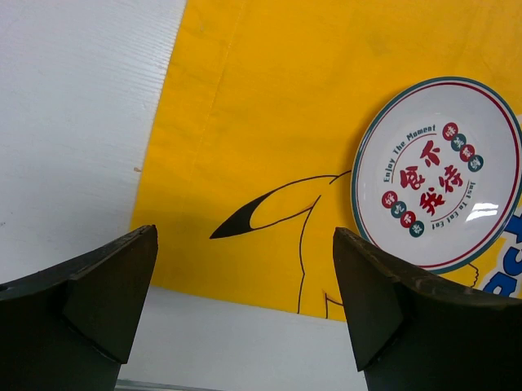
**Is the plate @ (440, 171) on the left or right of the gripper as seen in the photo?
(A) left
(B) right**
(B) right

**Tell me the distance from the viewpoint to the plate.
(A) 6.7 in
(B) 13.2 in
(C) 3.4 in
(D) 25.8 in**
(B) 13.2 in

